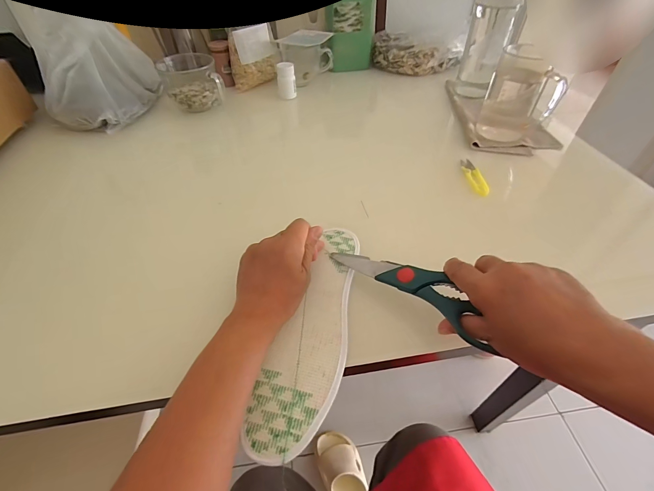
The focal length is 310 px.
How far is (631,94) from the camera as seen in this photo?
1.302m

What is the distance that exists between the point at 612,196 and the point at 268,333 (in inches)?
21.59

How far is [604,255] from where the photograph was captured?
506 millimetres

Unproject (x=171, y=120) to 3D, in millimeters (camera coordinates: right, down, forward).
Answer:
(-347, -278, 695)

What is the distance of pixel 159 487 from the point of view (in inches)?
6.76

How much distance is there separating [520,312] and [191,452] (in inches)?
8.89

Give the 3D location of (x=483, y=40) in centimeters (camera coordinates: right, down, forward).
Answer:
(27.9, -36.5, 55.7)

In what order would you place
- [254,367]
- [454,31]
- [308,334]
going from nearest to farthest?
1. [254,367]
2. [308,334]
3. [454,31]

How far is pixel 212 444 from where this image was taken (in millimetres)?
194

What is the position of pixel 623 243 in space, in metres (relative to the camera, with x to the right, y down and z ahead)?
(0.455, -0.004, 0.479)

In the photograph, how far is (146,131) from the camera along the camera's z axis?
0.665 meters

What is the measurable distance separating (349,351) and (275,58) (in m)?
0.668

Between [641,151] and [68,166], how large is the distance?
2020mm

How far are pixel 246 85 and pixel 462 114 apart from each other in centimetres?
46.1

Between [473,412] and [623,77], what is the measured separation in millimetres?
1488

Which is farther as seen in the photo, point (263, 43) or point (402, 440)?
point (263, 43)

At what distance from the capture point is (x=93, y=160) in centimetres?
59.1

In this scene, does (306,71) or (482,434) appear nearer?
(306,71)

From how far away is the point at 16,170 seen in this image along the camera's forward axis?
0.495 m

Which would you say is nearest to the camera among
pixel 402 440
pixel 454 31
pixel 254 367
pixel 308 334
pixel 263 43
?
pixel 254 367

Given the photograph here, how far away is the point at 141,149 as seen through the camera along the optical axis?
25.86 inches

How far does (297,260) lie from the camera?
28.5 cm

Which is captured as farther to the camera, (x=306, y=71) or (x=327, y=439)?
(x=327, y=439)
